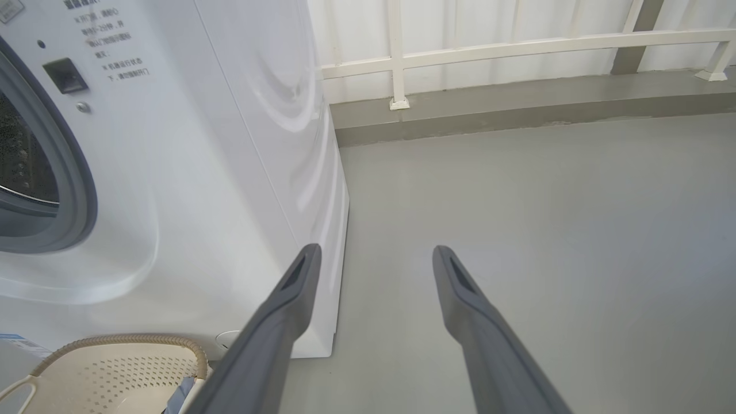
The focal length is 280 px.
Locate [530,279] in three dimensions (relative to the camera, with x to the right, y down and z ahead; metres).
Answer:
(0.301, 0.134, 0.526)

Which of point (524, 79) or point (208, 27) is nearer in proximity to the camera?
point (208, 27)

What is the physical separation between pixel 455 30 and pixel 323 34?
0.431 metres

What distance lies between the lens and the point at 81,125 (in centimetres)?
21.4

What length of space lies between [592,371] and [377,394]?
31.1 cm

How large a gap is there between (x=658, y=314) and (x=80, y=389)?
913mm

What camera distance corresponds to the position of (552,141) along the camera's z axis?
0.873m

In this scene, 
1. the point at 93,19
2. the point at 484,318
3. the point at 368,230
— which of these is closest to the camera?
the point at 484,318

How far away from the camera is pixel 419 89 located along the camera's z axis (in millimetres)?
1113

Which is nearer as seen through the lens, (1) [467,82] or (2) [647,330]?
(2) [647,330]

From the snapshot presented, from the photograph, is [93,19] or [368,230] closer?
[93,19]

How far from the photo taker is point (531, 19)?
89.2 cm

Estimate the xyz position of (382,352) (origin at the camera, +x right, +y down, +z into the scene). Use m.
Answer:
(0.025, 0.236, 0.464)

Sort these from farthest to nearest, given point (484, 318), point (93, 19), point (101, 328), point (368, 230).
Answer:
1. point (368, 230)
2. point (101, 328)
3. point (93, 19)
4. point (484, 318)

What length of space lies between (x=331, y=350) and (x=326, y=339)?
0.113ft

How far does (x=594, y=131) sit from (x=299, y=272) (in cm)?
111.0

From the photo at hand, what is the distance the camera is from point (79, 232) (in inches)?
11.52

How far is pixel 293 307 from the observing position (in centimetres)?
7.9

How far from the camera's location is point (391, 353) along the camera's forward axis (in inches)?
18.12

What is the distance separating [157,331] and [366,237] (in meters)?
0.419

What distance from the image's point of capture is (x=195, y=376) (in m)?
0.415

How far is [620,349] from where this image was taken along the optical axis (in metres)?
0.410

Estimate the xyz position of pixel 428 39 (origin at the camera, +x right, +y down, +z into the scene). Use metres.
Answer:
(0.205, -0.561, 0.948)
